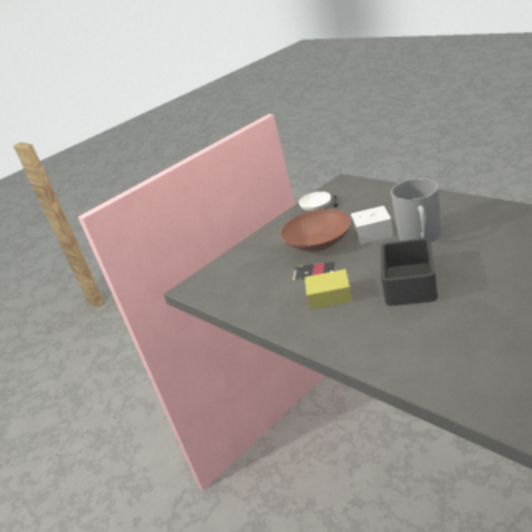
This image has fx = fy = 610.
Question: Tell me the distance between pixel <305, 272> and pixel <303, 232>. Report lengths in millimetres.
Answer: 155 mm

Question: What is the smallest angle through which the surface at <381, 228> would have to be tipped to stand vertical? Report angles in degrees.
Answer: 0°

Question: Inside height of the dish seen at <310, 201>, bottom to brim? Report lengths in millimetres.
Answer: 15 mm

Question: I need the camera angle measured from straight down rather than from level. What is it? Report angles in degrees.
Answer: 60°

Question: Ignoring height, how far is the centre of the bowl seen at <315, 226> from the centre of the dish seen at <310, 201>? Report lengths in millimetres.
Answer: 192 mm

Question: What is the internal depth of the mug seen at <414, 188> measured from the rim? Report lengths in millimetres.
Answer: 105 mm

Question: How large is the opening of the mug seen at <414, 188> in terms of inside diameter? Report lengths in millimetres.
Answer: 92 mm

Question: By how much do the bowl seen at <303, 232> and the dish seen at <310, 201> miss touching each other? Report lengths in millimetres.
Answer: 77 mm

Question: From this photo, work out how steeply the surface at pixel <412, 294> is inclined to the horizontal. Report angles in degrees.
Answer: 90°

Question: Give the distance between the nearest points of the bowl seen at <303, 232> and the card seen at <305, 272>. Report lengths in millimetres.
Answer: 31 mm

